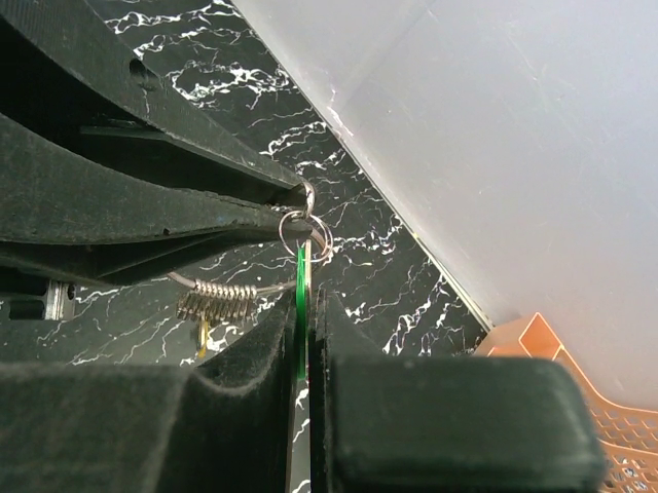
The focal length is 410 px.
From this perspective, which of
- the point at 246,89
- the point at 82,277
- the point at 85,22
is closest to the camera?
the point at 85,22

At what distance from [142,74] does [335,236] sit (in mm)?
506

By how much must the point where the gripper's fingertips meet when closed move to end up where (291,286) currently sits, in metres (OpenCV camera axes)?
(-0.041, 0.029, 0.375)

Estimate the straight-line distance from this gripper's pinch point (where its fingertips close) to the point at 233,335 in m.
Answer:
0.347

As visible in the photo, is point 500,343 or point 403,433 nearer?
point 403,433

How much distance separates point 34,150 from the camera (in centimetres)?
7.7

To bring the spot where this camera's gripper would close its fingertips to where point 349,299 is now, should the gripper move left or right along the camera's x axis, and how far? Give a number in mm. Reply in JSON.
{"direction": "right", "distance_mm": 35}

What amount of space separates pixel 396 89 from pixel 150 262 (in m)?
0.574

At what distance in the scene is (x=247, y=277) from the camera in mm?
508

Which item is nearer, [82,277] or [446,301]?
[82,277]

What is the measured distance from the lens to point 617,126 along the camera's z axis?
48.3cm

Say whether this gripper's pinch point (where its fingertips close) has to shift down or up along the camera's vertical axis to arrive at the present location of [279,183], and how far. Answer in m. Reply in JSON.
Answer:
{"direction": "up", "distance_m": 0.041}

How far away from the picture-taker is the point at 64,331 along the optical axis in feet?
1.276

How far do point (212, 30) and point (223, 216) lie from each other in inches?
26.13

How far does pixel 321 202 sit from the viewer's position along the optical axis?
0.623 m

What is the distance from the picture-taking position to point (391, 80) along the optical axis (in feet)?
2.082

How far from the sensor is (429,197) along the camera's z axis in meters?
0.681

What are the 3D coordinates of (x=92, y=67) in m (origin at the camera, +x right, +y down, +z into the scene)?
(-0.055, -0.042, 0.093)

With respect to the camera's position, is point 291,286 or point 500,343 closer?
point 291,286

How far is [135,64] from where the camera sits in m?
0.105

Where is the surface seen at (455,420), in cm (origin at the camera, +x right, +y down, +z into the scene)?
(1.0, 1.3, 3.1)

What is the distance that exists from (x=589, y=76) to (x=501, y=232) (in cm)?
24.1

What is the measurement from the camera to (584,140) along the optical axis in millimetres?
511

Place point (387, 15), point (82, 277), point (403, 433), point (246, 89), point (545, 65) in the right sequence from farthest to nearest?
point (246, 89) → point (387, 15) → point (545, 65) → point (82, 277) → point (403, 433)

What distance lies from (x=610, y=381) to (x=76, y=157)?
76.4 centimetres

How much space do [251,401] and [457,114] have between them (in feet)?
2.041

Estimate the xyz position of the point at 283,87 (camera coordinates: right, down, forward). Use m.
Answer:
(-0.080, -0.279, 0.691)
